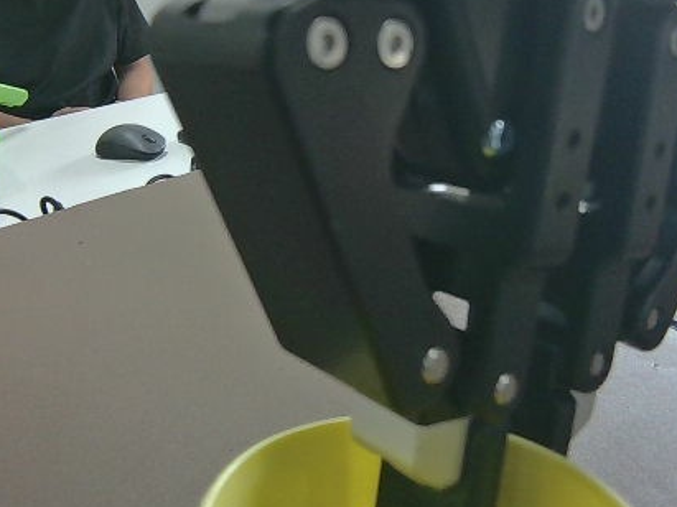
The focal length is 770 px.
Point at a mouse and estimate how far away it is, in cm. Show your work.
Location: (124, 142)
Opposite edges: (98, 142), (165, 142)
Span in pixels = 165 − 98 = 67 px
Actual span ≈ 9.5 cm
Depth = focal length × actual span ÷ span in pixels = 770 × 9.5 ÷ 67 = 109.2 cm
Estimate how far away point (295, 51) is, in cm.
8.5
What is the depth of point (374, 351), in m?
0.104
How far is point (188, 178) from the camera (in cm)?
72.3
